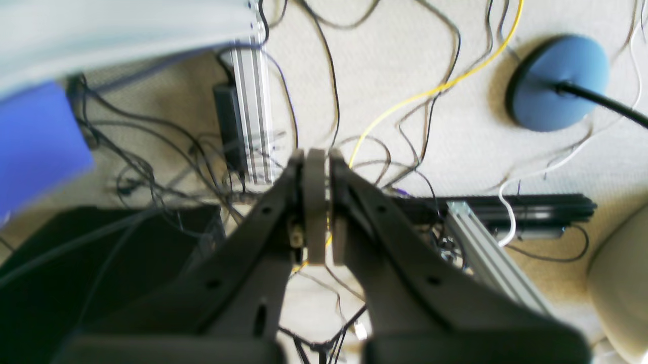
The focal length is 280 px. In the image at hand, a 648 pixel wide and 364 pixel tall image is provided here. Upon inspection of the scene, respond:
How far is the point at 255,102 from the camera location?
0.626 meters

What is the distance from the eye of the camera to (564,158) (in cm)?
76.0

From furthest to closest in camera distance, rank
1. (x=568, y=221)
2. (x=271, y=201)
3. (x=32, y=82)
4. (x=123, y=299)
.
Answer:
1. (x=568, y=221)
2. (x=123, y=299)
3. (x=32, y=82)
4. (x=271, y=201)

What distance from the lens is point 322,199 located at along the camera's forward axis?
9.7 centimetres

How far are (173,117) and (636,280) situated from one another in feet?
4.498

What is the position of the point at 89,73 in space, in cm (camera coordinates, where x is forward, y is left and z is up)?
(62.7, 53.7, 25.1)

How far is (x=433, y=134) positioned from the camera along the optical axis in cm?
71.6

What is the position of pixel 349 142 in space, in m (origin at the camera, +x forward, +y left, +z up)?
(0.724, -0.064, 0.104)

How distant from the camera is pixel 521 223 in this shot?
798 mm

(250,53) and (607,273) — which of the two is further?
(607,273)

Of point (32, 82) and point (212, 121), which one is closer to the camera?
point (32, 82)

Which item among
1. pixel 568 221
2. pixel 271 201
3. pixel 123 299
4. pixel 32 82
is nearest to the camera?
pixel 271 201

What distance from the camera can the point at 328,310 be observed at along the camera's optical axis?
3.612 feet

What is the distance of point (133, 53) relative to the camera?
19.3cm

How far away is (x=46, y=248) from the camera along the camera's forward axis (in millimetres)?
682

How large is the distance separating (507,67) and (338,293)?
2.882ft

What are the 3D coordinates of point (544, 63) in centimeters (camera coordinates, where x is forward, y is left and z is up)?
(60.2, -48.2, 26.2)

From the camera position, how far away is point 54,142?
0.119 m

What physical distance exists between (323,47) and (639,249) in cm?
108.6

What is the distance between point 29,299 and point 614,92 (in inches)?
55.66

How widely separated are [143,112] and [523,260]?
124.5cm

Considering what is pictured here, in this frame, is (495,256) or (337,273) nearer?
(495,256)

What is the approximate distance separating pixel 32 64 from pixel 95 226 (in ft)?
2.679
